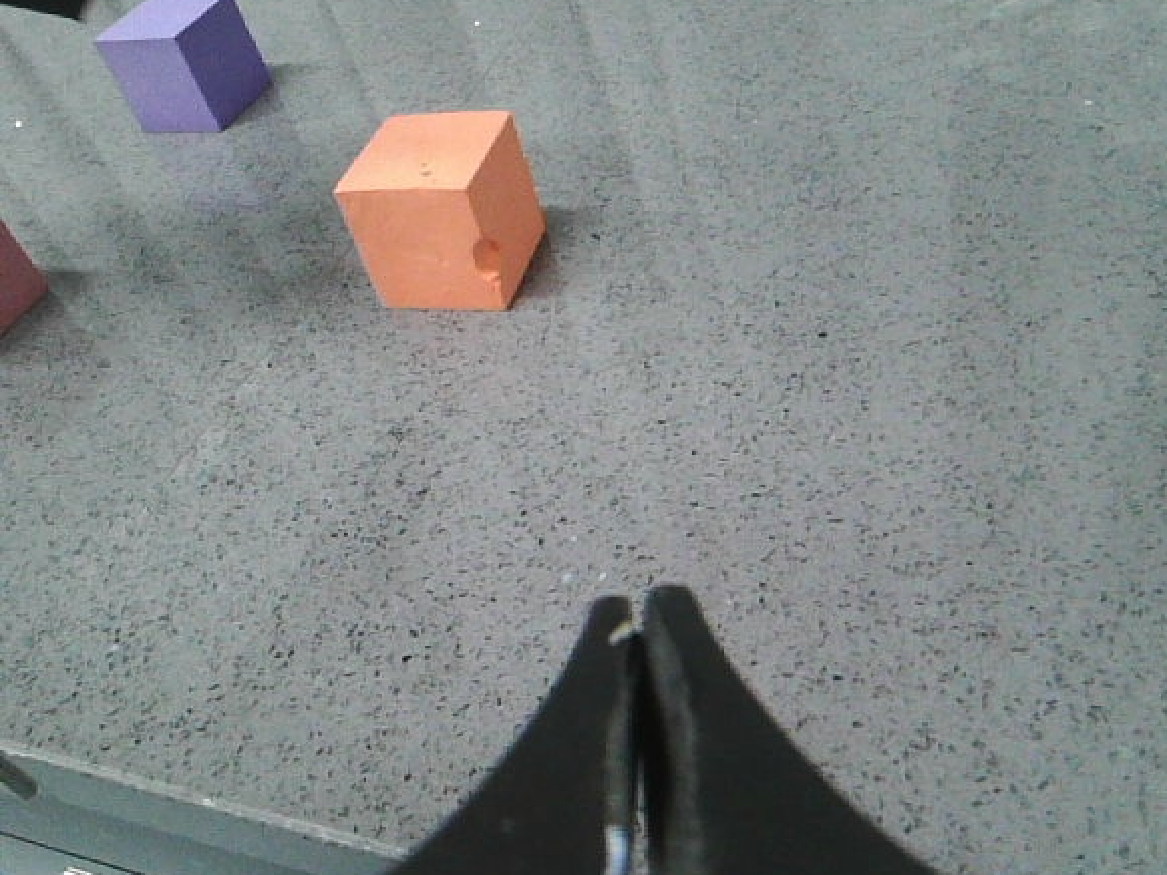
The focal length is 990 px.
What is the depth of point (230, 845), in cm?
29.3
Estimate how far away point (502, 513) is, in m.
0.347
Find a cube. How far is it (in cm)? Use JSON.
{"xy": [186, 63], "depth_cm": 57.3}
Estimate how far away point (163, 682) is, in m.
0.321
